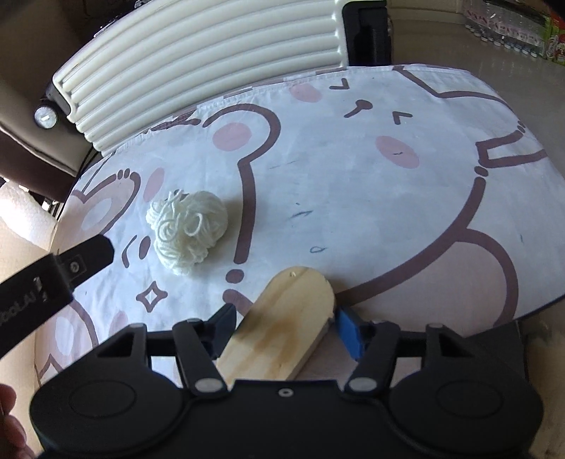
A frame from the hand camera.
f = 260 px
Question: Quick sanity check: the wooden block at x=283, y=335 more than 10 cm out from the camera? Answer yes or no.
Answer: Yes.

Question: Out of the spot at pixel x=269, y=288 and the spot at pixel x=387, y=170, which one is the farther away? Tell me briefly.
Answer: the spot at pixel x=387, y=170

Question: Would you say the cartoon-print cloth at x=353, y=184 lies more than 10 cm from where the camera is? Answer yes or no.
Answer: Yes.

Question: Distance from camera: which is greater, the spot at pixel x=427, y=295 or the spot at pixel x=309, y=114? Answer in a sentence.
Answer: The spot at pixel x=309, y=114 is farther.

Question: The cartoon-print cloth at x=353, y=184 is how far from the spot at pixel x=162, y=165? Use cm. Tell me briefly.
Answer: Roughly 22.3 cm in a straight line.

